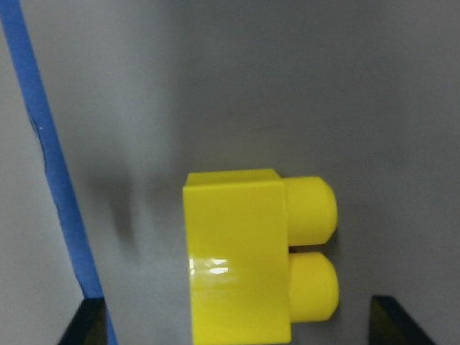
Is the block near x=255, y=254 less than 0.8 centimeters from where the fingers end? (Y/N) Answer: N.
